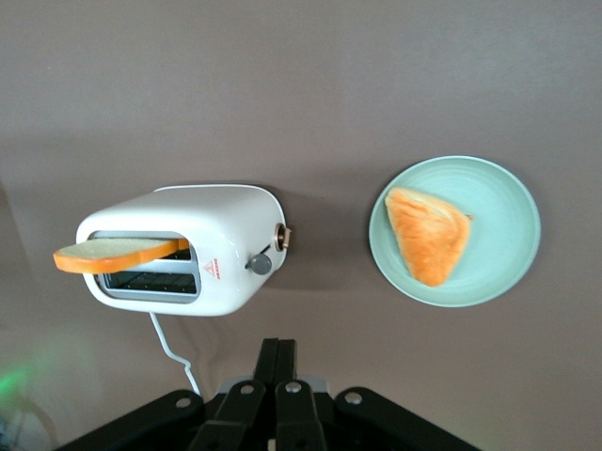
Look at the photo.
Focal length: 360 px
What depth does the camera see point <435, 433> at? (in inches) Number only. 3.4
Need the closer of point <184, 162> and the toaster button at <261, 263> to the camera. toaster button at <261, 263>
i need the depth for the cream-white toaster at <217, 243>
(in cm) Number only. 38.4
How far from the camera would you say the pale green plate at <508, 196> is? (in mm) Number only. 432
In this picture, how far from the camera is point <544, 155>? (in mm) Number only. 420
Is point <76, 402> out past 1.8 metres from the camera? no
